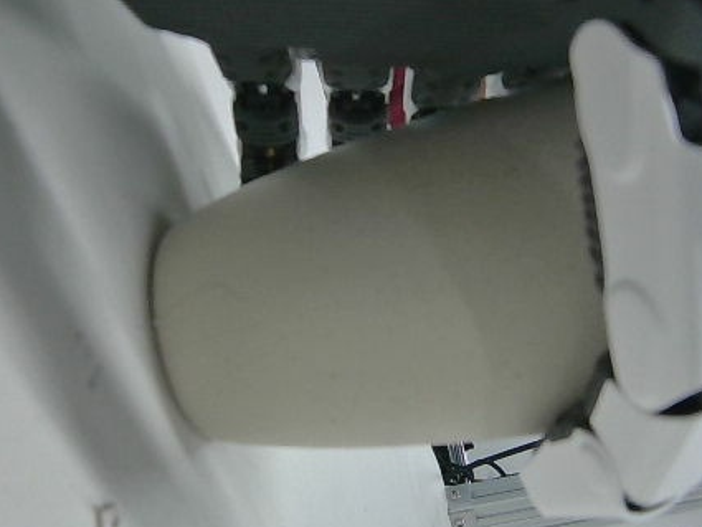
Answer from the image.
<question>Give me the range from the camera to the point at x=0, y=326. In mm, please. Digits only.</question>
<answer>110</answer>
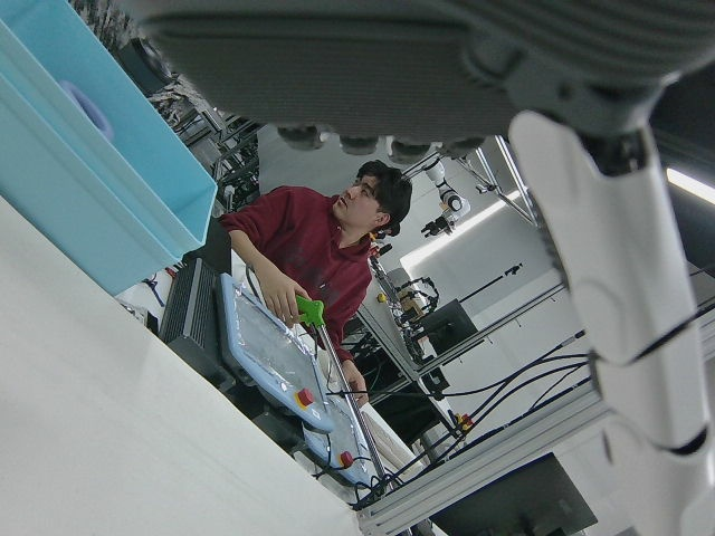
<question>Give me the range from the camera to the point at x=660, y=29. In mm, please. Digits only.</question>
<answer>60</answer>
